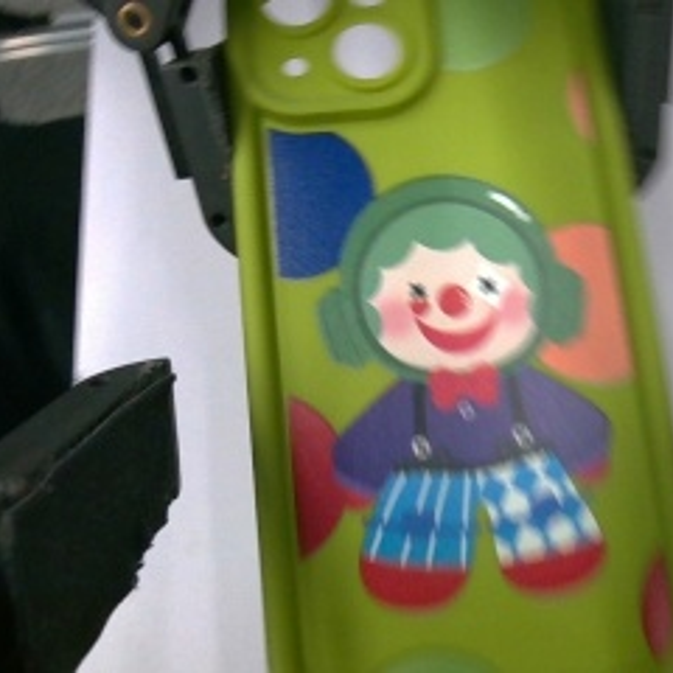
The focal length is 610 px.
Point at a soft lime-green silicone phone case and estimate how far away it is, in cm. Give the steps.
Pixel: (478, 545)
Edge pixels: (248, 351), (651, 321)
Size in pixels = √((651 − 248)² + (351 − 321)²) = 404 px
Actual size ≈ 8.3 cm
Depth = focal length × actual size ÷ size in pixels = 610 × 8.3 ÷ 404 = 12.5 cm
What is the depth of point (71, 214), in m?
0.341
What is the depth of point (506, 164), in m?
0.133
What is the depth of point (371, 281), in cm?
13.1
